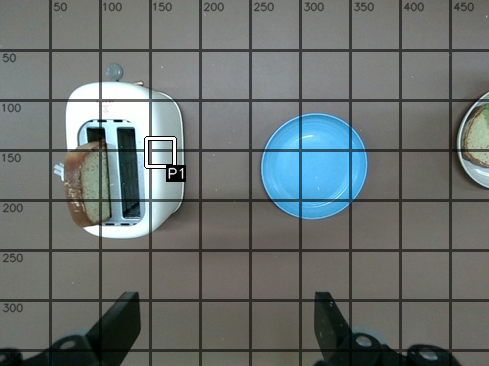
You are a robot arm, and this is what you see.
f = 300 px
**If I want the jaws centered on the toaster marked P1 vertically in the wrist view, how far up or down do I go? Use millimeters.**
up 87

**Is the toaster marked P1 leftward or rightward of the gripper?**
left

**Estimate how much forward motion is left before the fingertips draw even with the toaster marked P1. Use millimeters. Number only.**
265

